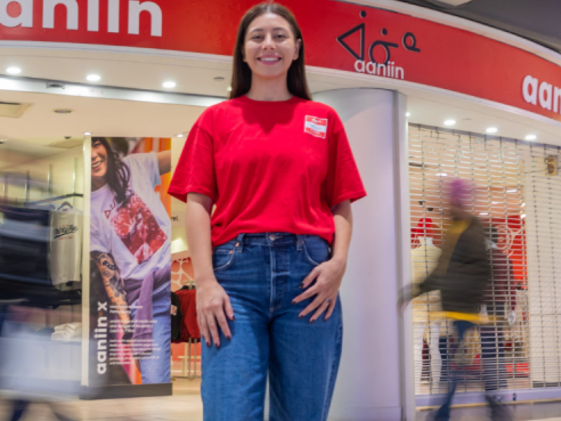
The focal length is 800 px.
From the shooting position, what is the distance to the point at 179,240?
13.1 meters

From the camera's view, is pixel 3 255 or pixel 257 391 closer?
pixel 257 391

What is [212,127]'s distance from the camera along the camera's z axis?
1871 millimetres

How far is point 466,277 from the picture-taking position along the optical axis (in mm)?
5000

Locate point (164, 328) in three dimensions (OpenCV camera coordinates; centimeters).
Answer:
(-112, 114, 770)

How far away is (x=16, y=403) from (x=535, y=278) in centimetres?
614

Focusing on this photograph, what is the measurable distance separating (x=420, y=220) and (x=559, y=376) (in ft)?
8.56

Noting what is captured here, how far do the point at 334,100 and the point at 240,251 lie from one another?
4.53 metres

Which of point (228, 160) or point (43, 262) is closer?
point (228, 160)

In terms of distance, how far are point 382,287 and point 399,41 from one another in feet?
6.18

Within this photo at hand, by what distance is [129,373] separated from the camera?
24.7ft

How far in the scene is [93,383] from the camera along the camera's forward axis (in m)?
7.43

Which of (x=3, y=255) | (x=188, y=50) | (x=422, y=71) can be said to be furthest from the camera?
(x=422, y=71)

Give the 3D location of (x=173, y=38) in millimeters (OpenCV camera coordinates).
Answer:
(-705, -1131, 5276)

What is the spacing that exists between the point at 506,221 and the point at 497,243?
17.3 inches

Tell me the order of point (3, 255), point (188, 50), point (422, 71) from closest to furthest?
point (3, 255) → point (188, 50) → point (422, 71)

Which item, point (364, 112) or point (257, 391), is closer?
point (257, 391)

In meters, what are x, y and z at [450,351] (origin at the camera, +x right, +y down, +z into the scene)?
(1.38, 1.14, 6.52)

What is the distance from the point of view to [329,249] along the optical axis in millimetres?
1864

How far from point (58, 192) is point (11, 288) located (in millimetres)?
4610

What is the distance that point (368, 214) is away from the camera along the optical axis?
6061mm

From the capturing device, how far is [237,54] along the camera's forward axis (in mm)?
1985

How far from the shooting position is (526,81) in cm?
724
